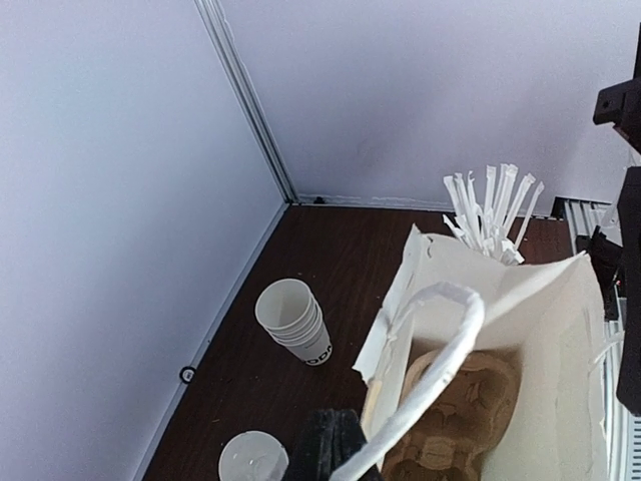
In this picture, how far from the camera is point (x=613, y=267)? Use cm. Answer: Roughly 43.2 cm.
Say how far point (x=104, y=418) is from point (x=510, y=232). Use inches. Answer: Roughly 34.4 in.
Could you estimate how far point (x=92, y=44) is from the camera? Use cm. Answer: Roughly 38.5 cm.
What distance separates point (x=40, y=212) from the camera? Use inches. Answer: Roughly 14.3 in.
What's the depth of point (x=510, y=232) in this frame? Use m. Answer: Roughly 0.647 m.
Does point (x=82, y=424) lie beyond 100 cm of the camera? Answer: Nope.
